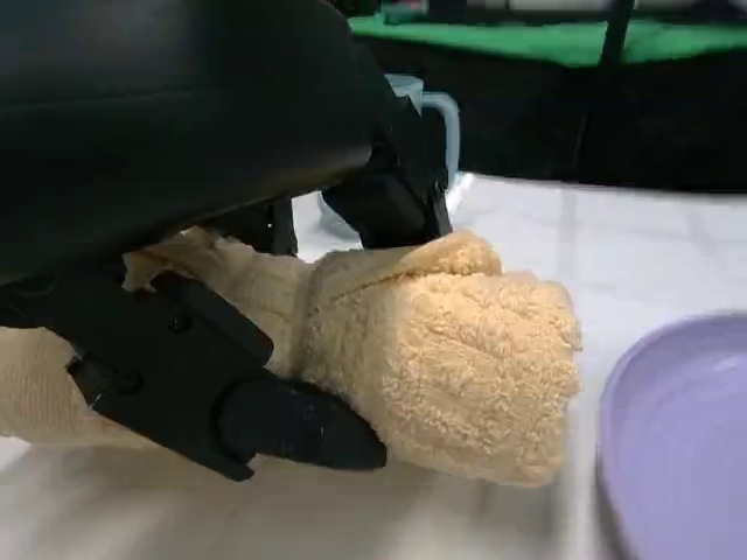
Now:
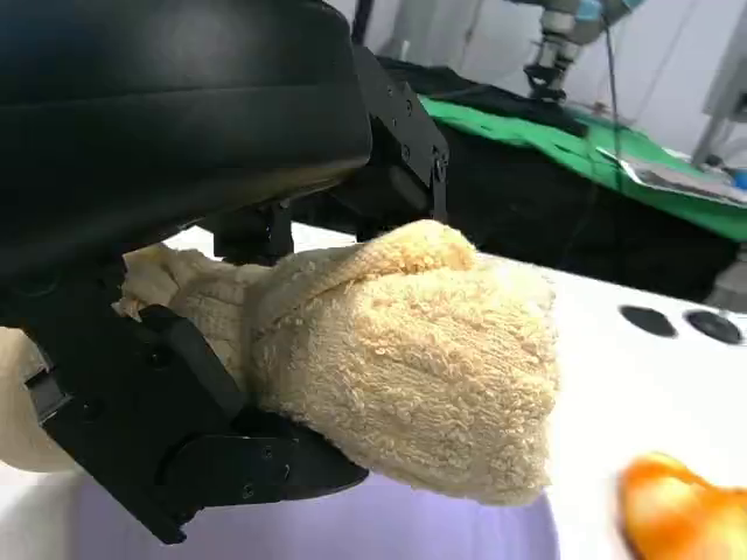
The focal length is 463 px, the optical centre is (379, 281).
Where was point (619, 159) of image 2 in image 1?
out of view
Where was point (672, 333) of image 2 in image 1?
out of view
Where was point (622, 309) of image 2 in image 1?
out of view
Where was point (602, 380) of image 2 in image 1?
out of view
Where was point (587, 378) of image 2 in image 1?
out of view
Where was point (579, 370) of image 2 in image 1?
out of view
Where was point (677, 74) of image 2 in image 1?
out of view
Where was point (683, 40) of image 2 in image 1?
out of view
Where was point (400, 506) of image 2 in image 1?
out of view
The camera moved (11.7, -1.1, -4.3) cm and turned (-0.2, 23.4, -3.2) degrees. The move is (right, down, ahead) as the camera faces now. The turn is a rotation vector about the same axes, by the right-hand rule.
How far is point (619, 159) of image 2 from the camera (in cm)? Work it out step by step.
Same point in image 1: out of view, so can't triangulate
Estimated depth ≈ 75.8 cm
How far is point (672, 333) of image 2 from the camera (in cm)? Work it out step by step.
Same point in image 1: out of view, so can't triangulate
Estimated depth ≈ 45.4 cm
